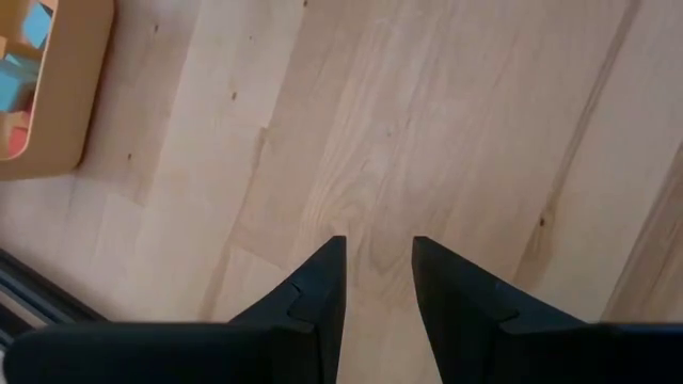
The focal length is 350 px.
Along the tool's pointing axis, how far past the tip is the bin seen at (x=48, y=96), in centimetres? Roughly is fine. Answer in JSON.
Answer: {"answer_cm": 18}
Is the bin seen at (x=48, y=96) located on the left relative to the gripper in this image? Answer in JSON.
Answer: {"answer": true}
